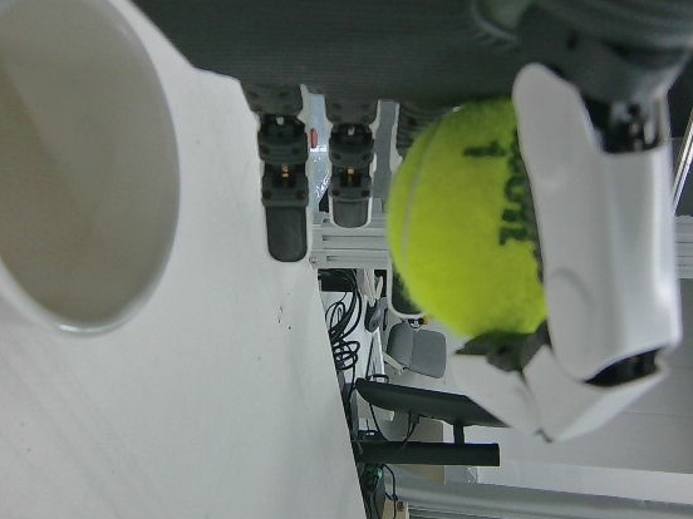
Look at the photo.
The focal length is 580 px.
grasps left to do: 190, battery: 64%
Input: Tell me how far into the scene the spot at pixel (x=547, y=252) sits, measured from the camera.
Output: approx. 3.3 in
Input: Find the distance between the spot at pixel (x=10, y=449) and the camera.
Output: approx. 10.0 in
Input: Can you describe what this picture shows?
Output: A robotic hand with white and dark grey parts grips an object above a white table, with an office-like room in the background, all seen sideways.
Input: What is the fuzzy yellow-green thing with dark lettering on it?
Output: It is a tennis ball.
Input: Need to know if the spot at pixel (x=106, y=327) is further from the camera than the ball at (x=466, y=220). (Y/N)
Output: Y
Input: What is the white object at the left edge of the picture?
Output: A white cup or bowl
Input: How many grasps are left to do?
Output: 190 grasps
